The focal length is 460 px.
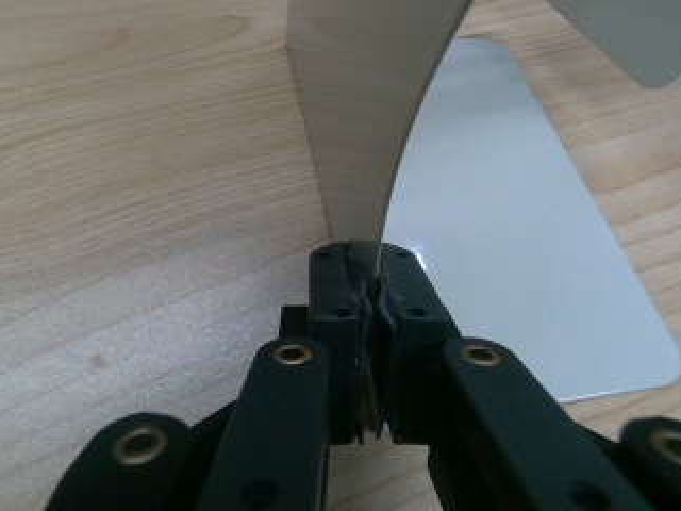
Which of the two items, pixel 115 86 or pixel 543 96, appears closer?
pixel 115 86

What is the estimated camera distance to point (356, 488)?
3.69 inches

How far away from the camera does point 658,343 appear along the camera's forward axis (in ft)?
0.411

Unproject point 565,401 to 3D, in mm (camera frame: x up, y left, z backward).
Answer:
(-35, -53, -113)

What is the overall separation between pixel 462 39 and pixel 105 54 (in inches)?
5.20

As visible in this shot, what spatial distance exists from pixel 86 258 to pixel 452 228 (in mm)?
97

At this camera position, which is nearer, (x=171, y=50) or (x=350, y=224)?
(x=350, y=224)

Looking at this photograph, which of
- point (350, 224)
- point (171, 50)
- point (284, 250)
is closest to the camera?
point (350, 224)

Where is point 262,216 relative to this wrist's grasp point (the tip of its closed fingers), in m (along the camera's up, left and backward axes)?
(0.017, 0.025, -0.011)

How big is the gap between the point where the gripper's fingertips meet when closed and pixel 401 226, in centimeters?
2.7

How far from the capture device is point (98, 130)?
0.423ft

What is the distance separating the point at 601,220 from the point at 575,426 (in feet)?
0.350

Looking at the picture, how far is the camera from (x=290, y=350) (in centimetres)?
7.2

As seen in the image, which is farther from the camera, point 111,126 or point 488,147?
point 488,147

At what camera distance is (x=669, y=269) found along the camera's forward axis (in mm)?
140

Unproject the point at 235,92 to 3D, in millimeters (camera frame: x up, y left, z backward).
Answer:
(53, 34, -147)

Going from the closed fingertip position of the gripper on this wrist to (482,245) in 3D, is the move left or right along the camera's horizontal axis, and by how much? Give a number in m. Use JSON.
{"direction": "right", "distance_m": 0.036}

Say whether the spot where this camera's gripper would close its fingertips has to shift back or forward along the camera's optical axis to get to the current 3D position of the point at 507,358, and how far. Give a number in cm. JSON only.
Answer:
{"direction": "back", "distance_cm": 4.2}

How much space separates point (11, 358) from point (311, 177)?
0.284 feet

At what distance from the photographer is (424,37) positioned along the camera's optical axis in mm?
68

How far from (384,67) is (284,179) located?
0.059 metres

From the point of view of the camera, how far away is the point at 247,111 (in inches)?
5.65

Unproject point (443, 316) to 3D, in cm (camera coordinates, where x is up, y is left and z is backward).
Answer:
(-1.0, -1.7, -7.7)

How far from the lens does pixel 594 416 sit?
11.2 centimetres

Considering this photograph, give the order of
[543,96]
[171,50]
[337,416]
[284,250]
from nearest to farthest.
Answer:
1. [337,416]
2. [284,250]
3. [171,50]
4. [543,96]

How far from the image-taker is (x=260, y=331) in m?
0.107
